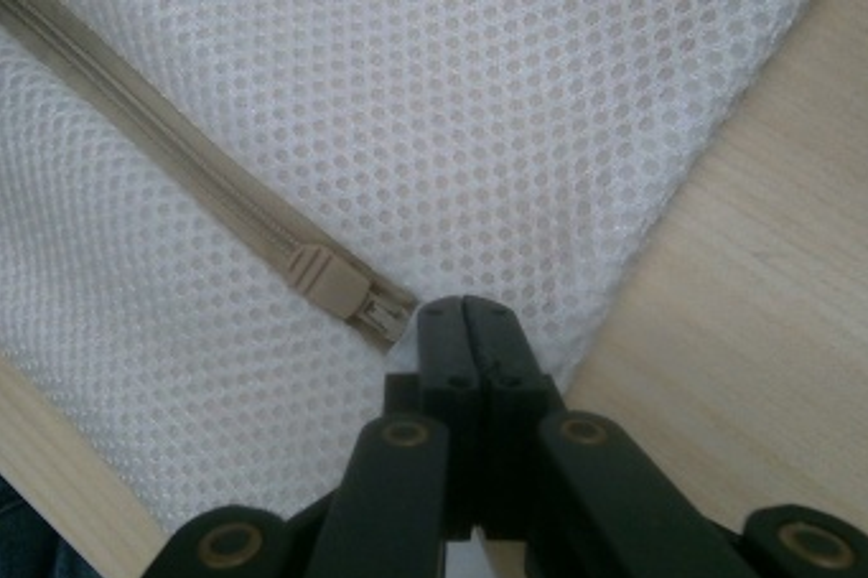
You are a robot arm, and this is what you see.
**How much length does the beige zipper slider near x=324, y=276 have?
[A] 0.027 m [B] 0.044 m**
[A] 0.027 m

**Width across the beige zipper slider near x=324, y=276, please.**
0.010 m

